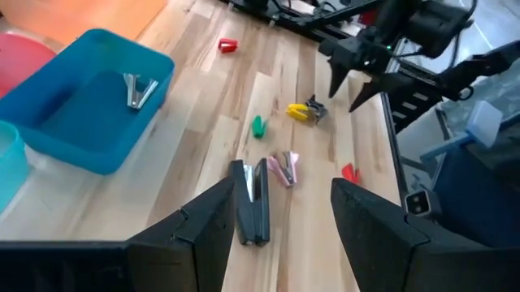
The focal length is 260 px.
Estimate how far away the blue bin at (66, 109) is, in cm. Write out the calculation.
Real size ≈ 19.0 cm
Edge pixels: (46, 153), (124, 38)
Apparent size = √((124 − 46)² + (153 − 38)²) = 139 px
Distance from the camera = focal length × real size ÷ apparent size = 260 × 19.0 ÷ 139 = 35.5 cm
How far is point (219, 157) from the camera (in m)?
0.406
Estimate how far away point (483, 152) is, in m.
1.181
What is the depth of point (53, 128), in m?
0.341
